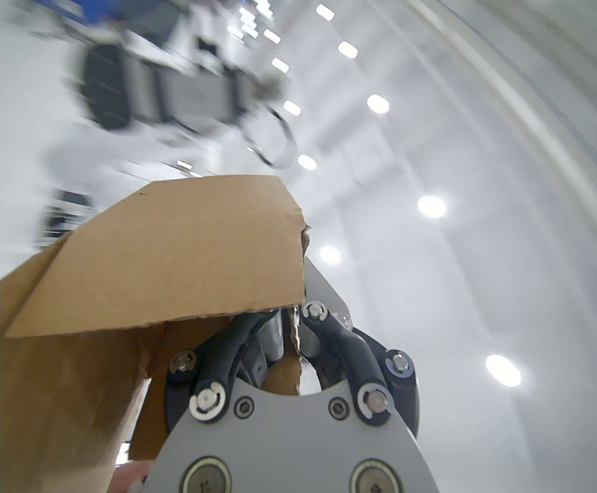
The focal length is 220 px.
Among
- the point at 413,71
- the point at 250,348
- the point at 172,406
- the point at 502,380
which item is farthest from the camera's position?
the point at 413,71

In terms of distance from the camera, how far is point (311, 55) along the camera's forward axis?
5.48 meters

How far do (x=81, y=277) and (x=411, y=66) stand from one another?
5647 mm

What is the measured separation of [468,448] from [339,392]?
4.04 m

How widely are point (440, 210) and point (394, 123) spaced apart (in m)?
1.93

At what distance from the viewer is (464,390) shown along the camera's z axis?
268.1 centimetres

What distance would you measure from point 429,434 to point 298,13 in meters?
8.88

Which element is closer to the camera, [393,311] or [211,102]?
[211,102]

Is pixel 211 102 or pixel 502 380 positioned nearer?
pixel 211 102

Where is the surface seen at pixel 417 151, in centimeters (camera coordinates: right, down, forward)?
(215.3, -169.9, 369.3)

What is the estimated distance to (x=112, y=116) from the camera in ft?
0.52

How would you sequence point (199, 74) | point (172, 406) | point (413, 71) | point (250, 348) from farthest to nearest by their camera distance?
point (413, 71) → point (199, 74) → point (250, 348) → point (172, 406)

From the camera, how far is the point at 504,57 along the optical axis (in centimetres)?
262.8

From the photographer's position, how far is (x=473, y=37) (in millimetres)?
2876

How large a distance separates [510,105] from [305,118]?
3.97 meters

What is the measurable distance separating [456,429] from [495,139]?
3914 millimetres

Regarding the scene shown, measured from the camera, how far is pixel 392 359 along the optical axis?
7.3cm

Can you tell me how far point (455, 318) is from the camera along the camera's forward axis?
2952mm

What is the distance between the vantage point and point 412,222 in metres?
3.60

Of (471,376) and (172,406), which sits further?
(471,376)

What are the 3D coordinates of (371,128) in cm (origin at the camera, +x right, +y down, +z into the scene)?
(162.3, -246.3, 436.6)

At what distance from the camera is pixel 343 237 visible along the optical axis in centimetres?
442.4

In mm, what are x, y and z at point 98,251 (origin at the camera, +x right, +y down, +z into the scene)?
(-56, 0, 62)
